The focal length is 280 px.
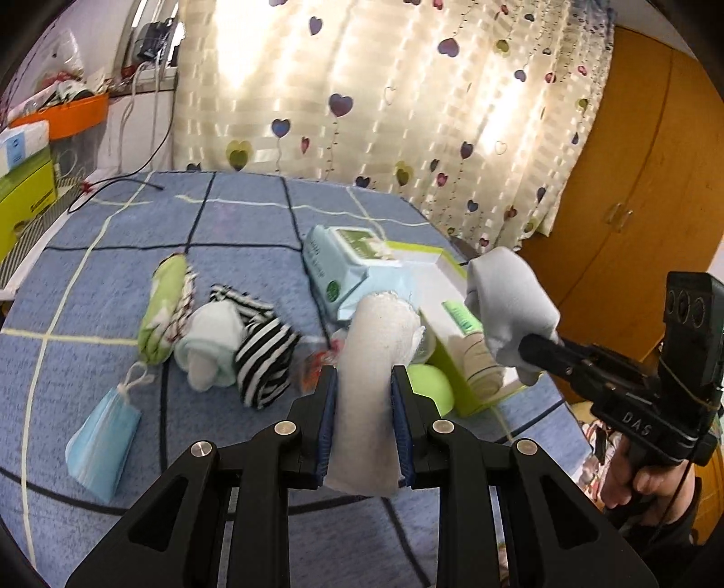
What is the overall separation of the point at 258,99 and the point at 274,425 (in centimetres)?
64.9

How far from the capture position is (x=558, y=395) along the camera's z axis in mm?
333

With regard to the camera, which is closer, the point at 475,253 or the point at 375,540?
the point at 375,540

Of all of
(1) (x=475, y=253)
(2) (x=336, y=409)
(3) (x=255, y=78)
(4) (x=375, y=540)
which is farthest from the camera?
(1) (x=475, y=253)

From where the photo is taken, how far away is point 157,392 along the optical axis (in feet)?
0.585

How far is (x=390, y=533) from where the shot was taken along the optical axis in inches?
6.19

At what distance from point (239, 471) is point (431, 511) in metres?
0.195

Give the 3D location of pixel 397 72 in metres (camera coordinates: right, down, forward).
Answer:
(0.092, -0.569, 0.505)

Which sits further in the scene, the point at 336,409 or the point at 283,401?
the point at 283,401

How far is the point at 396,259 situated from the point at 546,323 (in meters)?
0.193

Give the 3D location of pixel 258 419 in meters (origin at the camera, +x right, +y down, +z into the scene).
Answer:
(-0.082, 0.094, 0.200)

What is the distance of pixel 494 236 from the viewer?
1006mm

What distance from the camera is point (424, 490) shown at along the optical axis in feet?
0.632

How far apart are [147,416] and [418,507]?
0.232 meters

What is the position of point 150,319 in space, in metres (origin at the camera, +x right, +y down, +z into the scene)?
(-0.165, 0.013, 0.173)

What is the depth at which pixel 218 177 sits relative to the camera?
495 millimetres

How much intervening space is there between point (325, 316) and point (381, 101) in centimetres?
58.4

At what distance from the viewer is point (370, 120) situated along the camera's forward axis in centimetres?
60.3

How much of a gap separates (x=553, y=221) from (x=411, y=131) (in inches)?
27.03

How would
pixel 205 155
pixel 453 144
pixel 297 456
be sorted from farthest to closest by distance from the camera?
pixel 453 144
pixel 205 155
pixel 297 456

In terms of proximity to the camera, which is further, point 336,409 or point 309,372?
point 309,372

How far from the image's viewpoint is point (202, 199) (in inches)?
16.30

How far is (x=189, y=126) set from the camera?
1.381ft
